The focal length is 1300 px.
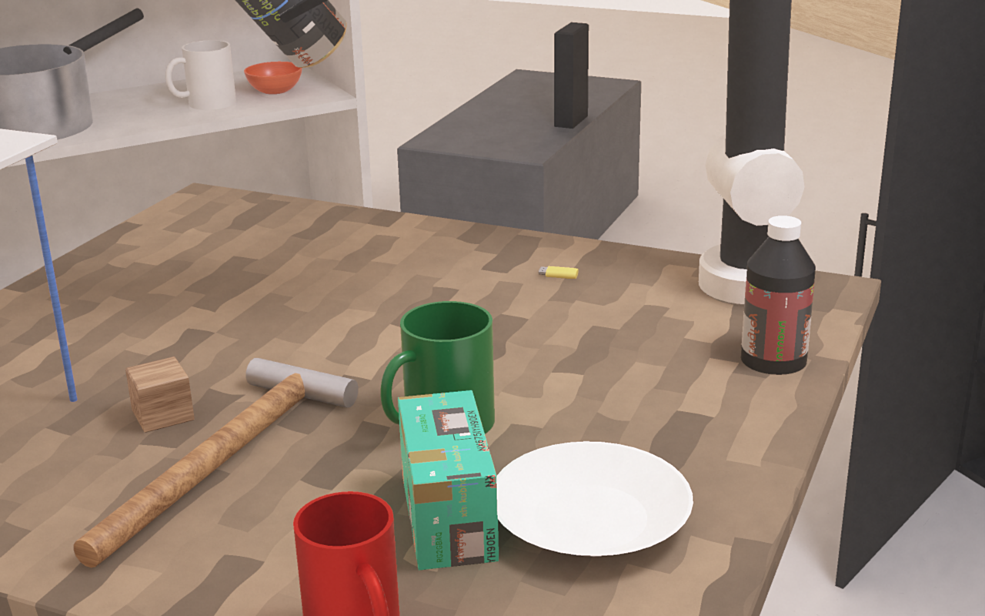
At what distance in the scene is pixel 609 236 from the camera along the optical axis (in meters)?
3.388

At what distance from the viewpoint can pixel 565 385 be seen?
1254 mm

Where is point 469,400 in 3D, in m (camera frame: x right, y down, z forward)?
(-0.019, 0.076, 1.073)

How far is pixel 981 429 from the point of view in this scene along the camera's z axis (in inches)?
92.00

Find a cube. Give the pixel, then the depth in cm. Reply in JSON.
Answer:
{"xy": [160, 394], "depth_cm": 118.2}

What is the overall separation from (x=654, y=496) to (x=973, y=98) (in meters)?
1.133

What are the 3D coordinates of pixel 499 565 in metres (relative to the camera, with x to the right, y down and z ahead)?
(0.005, 0.197, 1.000)

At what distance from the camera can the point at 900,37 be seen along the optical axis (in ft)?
5.519

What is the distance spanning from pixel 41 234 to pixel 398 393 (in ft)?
1.169

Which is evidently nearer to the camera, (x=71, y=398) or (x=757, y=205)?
(x=71, y=398)

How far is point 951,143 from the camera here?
1902mm

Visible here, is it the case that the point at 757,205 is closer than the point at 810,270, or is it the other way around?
the point at 810,270

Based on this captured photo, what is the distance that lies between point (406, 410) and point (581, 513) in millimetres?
164

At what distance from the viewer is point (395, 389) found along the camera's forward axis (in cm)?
125.4

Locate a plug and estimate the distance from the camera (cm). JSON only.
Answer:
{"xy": [559, 272], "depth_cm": 147.6}

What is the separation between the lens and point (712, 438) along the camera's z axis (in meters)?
1.160

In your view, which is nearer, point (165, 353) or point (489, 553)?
point (489, 553)

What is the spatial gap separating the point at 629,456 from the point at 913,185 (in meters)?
0.920

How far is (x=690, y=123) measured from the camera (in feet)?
13.895
